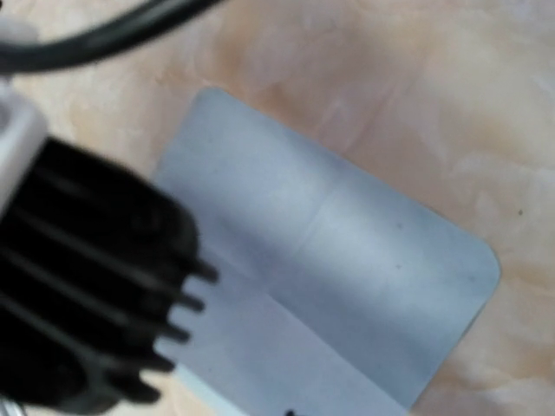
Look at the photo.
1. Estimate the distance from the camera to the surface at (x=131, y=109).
19.9 centimetres.
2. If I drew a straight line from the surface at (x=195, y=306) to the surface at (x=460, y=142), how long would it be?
That's roughly 10.9 centimetres.
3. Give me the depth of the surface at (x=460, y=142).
Roughly 13.8 centimetres from the viewpoint.
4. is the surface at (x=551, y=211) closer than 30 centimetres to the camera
Yes.
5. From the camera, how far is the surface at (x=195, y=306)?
Its depth is about 6.5 centimetres.
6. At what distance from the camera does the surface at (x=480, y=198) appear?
I'd estimate 13.3 centimetres.
